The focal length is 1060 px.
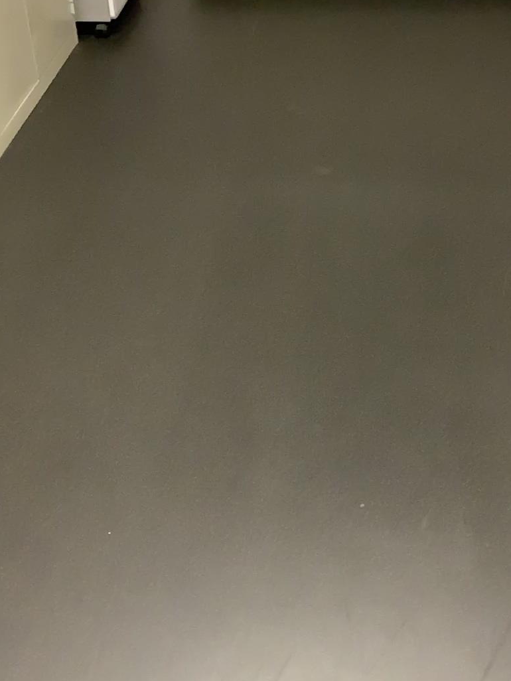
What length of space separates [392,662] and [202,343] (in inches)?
36.1

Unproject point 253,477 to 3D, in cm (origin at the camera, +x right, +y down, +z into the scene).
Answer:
(0, 26, 205)

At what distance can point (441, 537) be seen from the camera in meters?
1.90

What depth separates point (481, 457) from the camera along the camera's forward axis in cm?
205

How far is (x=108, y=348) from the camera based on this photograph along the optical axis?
2.40m

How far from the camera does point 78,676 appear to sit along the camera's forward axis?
172 centimetres

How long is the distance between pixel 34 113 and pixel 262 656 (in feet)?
7.25

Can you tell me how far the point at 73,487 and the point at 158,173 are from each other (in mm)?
1252

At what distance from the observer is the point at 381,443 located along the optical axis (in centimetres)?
210

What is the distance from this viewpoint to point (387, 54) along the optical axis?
3697 millimetres

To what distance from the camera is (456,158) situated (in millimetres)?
3031

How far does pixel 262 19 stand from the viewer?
13.2ft

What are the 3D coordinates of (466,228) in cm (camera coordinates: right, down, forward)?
(55, -29, 272)

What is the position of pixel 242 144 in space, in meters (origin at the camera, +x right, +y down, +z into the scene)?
(-0.04, -0.59, 3.18)

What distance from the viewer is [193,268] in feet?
8.66
